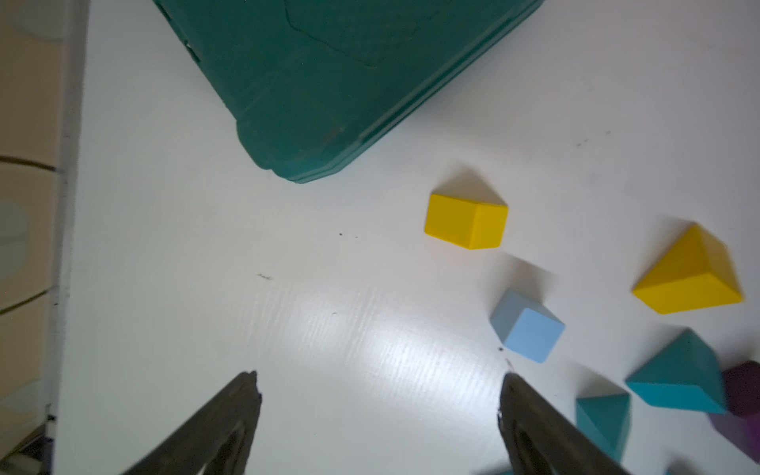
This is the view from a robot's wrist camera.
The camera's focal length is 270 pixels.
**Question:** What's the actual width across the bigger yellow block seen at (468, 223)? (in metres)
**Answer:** about 0.028 m

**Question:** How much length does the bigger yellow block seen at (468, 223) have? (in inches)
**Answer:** about 2.0 in

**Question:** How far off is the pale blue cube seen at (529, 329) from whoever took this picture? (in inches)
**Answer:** about 6.7 in

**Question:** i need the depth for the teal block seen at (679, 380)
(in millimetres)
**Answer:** about 180 mm

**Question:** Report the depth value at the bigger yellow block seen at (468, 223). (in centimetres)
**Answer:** about 16.4 cm

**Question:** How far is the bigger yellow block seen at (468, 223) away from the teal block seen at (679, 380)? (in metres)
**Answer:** about 0.180 m

